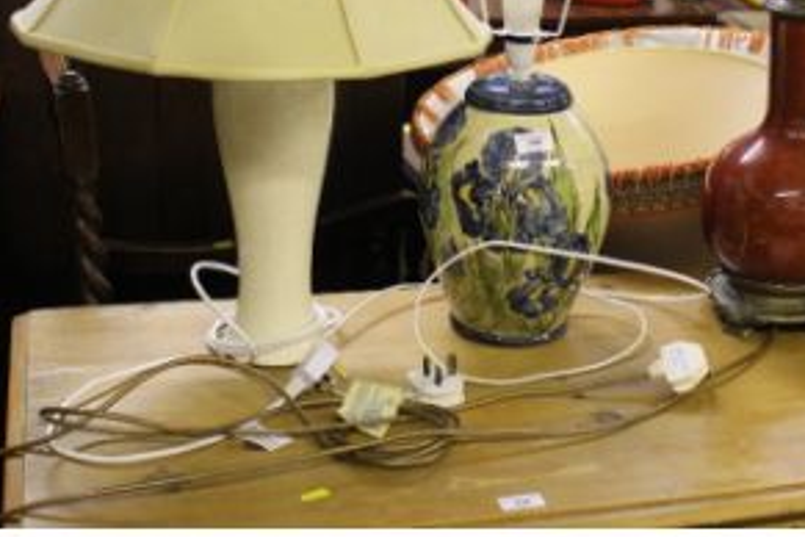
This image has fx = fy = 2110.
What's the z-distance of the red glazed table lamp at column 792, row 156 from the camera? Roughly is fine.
2.1 m
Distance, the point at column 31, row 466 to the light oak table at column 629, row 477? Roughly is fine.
0.5 m
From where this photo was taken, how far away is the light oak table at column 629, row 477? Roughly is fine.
1.8 m
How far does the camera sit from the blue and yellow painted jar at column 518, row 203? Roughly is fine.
2.0 m
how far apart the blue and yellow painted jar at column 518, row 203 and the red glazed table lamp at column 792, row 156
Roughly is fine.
0.3 m
